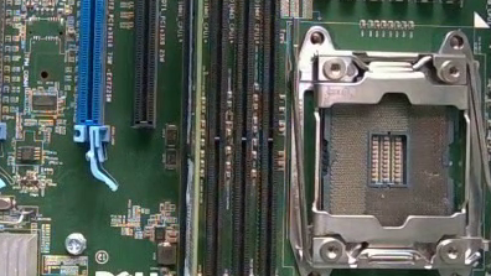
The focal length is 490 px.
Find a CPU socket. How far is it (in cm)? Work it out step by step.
Pixel: (388, 166)
Edge pixels: (387, 269), (390, 52)
Span in pixels = √((390 - 387)² + (269 - 52)²) = 217 px
True span ≈ 8.4 cm
Depth = focal length × true span / span in pixels = 490 × 8.4 / 217 = 19.0 cm
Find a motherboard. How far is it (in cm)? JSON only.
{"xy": [132, 66], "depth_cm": 19.4}
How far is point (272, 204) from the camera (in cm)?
19.0
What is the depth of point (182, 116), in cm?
19.1
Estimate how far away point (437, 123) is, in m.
0.191
